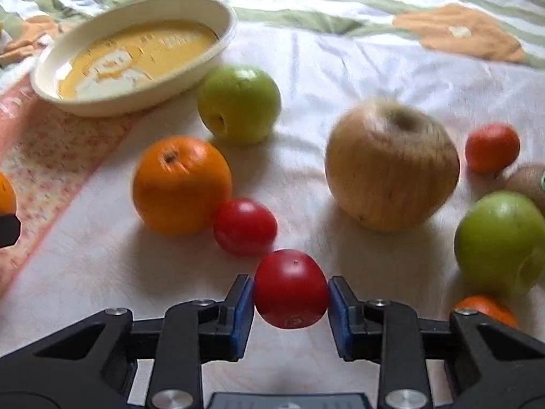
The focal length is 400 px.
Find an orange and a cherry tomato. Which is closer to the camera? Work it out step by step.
Orange: pixel (183, 179), depth ≈ 20.3 cm
Cherry tomato: pixel (289, 285), depth ≈ 13.1 cm
Comparison: 13.1 < 20.3
Closer: cherry tomato
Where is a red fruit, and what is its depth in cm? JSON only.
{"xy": [494, 143], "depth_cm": 23.0}
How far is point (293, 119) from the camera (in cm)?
28.8
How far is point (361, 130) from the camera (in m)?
0.192
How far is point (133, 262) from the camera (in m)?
0.215
